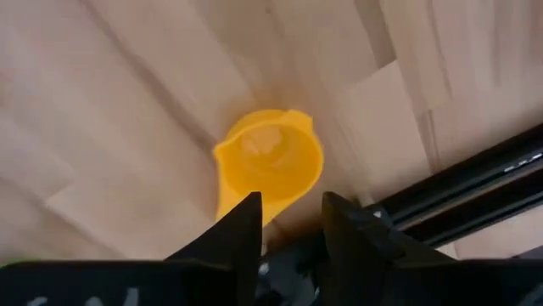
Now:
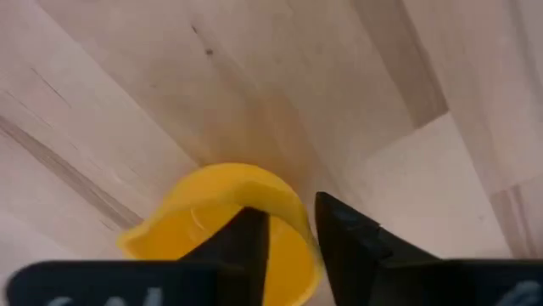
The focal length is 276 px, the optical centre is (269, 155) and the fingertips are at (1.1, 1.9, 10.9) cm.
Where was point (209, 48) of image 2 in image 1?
[268, 8]
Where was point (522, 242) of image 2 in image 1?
[433, 152]
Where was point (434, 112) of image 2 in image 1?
[388, 58]
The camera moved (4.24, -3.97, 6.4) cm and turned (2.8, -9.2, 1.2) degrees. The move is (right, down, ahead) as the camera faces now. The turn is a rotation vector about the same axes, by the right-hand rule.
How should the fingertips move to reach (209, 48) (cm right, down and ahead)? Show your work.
Same point in image 1: (268, 8)
Lens distortion: small
Corrected for the turn = (268, 8) rotated by (-2.8, 9.2, -1.2) degrees = (309, 23)
Shift in x = 309 - 209 = 100 px
Pixels from centre = 309 - 269 = 40 px
Depth = (focal length * move right - pixels from centre * move ahead) / shift = (276 * 4.24 - 40 * 6.4) / 100 = (1170.24 - 256) / 100 = 914.24 / 100 = 9.1 cm
Right of the camera = (x - centre x) * depth / focal length = (209 - 269) * 9.1 / 276 = -2.0 cm
Down from the camera = (y - centre y) * depth / focal length = (48 - 155) * 9.1 / 276 = -3.5 cm
Offset = (right, down, depth) - fingertips = (-2.0, -3.5, 9.1) - (1.1, 1.9, 10.9) = (-3.1, -5.4, -1.8) cm
Between the fingers? no
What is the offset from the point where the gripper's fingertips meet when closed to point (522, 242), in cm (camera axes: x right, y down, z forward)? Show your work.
Same point in image 1: (433, 152)
Lens distortion: small
Corrected for the turn = (433, 152) rotated by (-2.8, 9.2, -1.2) degrees = (500, 162)
Shift in y = 162 - 242 = -80 px
Pixels from centre = 162 - 155 = 7 px
Depth = (focal length * move down - pixels from centre * move ahead) / shift = (276 * (-3.97) - 7 * 6.4) / (-80) = (-1095.72 - 44.8) / (-80) = -1140.52 / (-80) = 14.3 cm
Right of the camera: about 13.3 cm
Down from the camera: about 4.5 cm
Offset = (right, down, depth) - fingertips = (13.3, 4.5, 14.3) - (1.1, 1.9, 10.9) = (12.2, 2.6, 3.4) cm
Between the fingers? no
